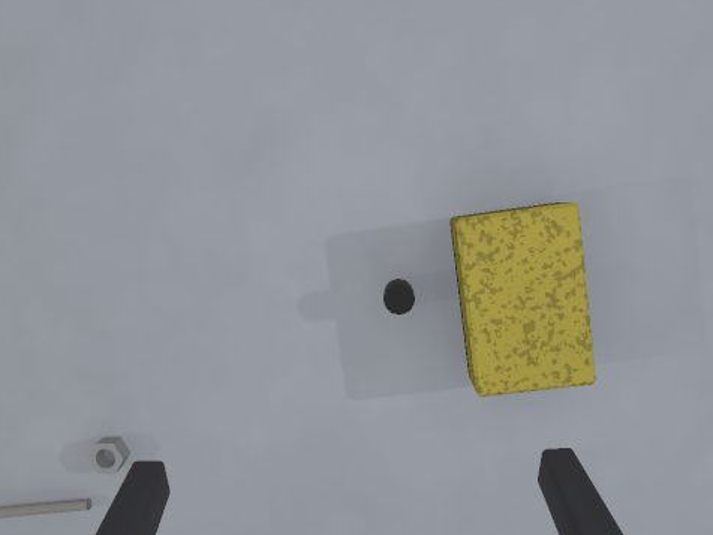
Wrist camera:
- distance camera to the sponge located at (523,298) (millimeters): 296
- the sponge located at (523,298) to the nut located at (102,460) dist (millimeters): 269
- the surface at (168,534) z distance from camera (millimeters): 359
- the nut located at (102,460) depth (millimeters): 351
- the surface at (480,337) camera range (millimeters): 300
